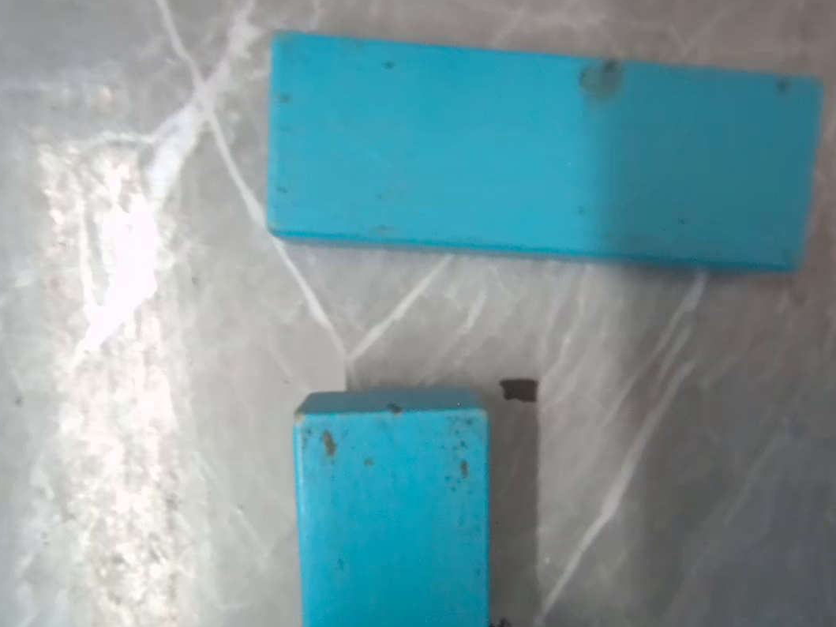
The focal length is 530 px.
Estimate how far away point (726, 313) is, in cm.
10.3
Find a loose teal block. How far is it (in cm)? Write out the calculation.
Pixel: (542, 151)
Edges: (269, 133), (813, 179)
Size in pixels = √((813 − 269)² + (179 − 133)²) = 546 px
Actual size ≈ 8.8 cm
Depth = focal length × actual size ÷ size in pixels = 530 × 8.8 ÷ 546 = 8.5 cm
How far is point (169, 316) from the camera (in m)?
0.100
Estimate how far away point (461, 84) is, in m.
0.084
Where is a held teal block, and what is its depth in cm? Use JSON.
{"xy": [392, 520], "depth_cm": 8.0}
